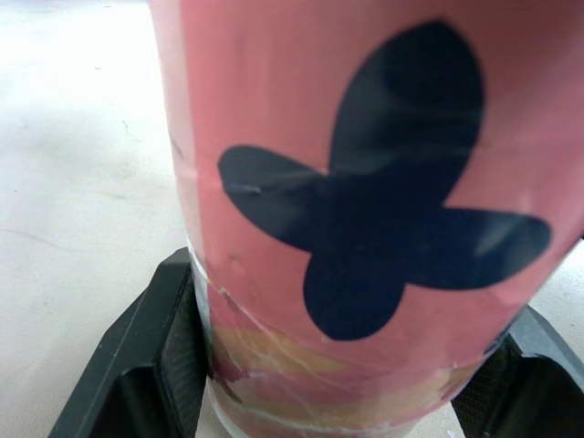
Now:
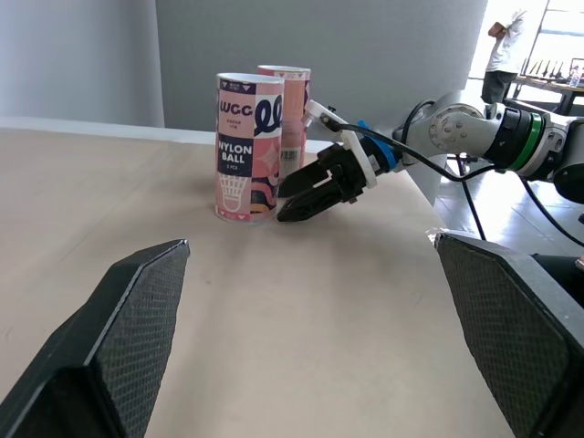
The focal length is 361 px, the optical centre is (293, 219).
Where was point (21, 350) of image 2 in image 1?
out of view
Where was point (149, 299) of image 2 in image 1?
on the gripper
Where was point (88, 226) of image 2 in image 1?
out of view
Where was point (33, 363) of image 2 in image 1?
on the gripper
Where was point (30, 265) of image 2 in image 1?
out of view
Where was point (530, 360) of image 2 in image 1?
on the gripper
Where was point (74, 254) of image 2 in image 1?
out of view
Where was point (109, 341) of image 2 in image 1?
on the gripper
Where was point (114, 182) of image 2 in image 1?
out of view
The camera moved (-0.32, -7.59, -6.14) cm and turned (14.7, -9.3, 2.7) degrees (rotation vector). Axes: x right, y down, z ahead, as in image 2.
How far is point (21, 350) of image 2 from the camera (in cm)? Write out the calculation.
Match in image 1: out of view, so can't triangulate
Estimated depth ~ 22.6 cm
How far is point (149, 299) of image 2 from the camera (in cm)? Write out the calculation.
Match in image 1: it moves with the camera, so can't triangulate
Estimated depth ~ 7.5 cm
